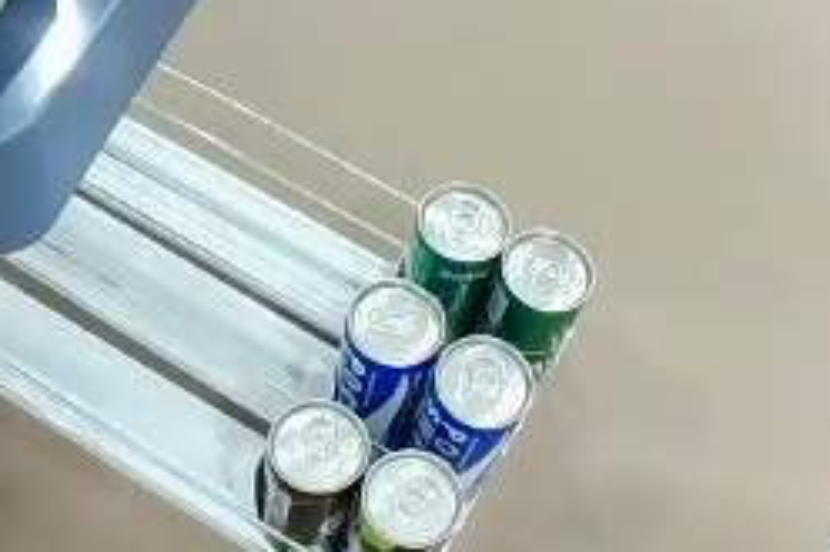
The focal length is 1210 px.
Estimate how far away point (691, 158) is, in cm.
85.0
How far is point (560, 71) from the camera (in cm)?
88.3
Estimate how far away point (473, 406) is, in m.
0.60
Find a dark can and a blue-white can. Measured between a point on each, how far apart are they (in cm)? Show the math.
Dark can: pixel (316, 460), depth ≈ 60.3 cm
Blue-white can: pixel (396, 319), depth ≈ 62.1 cm
Difference across the image ≈ 8.2 cm
Depth difference = 62.1 - 60.3 = 1.8 cm
Distance = √(difference across the image² + depth difference²) = √(8.2² + 1.8²) = 8.4 cm
